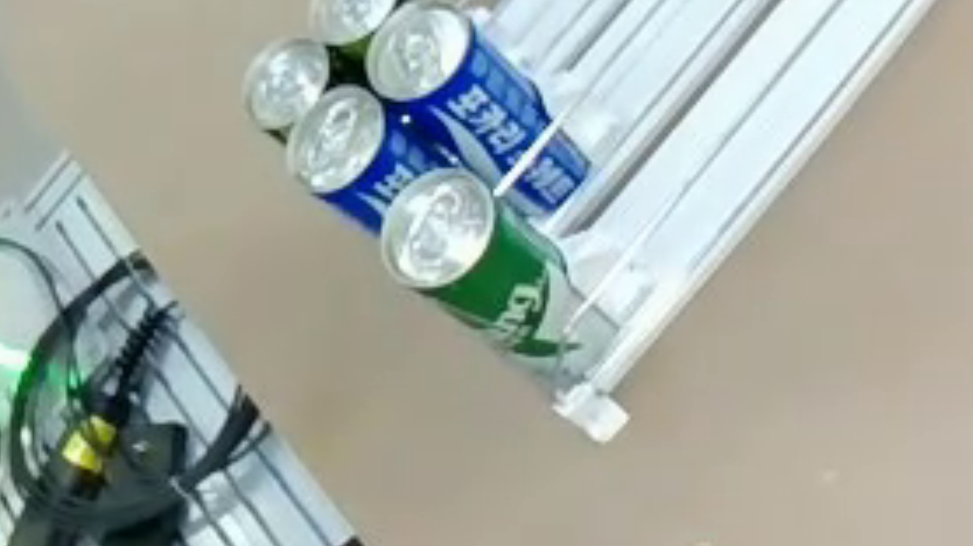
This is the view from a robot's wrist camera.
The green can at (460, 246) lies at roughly 50 cm from the camera.
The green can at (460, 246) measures 5 cm across.
